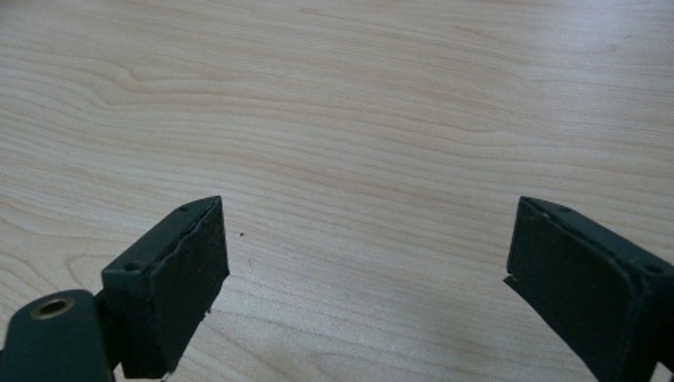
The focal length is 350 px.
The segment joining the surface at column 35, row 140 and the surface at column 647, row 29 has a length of 38.2 cm.
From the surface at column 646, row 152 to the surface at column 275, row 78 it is 20.2 cm.
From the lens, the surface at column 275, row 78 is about 21.5 cm away.
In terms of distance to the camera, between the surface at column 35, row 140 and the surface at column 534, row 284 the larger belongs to the surface at column 35, row 140.
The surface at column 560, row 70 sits 20.5 cm from the camera.
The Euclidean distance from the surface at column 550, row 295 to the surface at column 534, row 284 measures 0.5 cm.
